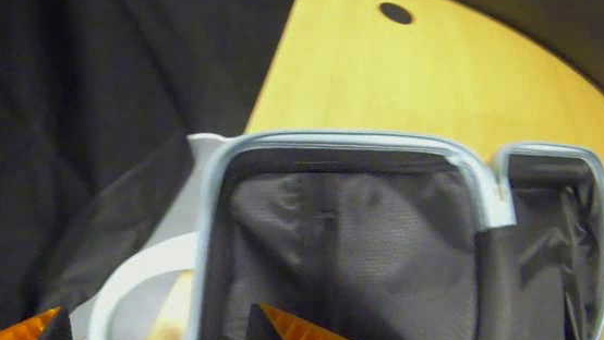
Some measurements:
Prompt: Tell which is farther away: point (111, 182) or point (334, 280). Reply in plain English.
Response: Of the pair point (111, 182) and point (334, 280), the one farther out is point (111, 182).

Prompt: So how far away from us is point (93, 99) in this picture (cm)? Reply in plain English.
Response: From the look of it, point (93, 99) is 59.6 centimetres from the camera.

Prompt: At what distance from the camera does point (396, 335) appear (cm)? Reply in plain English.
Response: From the look of it, point (396, 335) is 22.5 centimetres from the camera.

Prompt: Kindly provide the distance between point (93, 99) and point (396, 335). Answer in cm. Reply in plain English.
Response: The distance of point (93, 99) from point (396, 335) is about 68.3 centimetres.

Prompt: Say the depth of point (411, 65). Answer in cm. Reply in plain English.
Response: From where the picture was taken, point (411, 65) is about 42.6 centimetres away.

